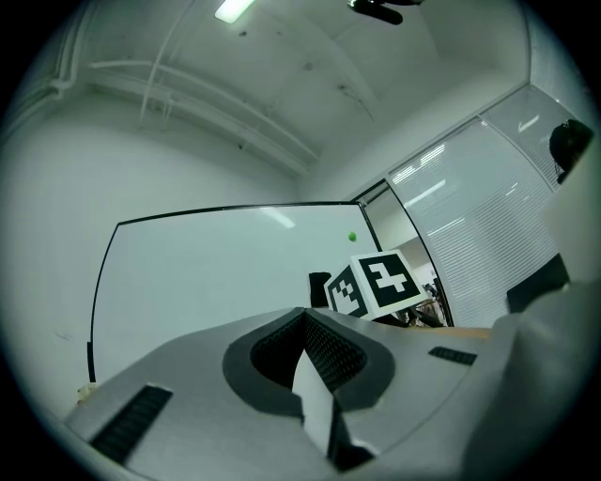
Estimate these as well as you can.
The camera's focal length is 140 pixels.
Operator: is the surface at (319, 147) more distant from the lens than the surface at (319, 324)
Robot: Yes.
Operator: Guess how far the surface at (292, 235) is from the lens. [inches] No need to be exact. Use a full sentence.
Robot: In camera coordinates, the surface at (292, 235) has a depth of 18 inches.
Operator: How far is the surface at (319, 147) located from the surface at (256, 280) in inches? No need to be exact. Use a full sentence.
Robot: The Euclidean distance from the surface at (319, 147) to the surface at (256, 280) measures 101 inches.
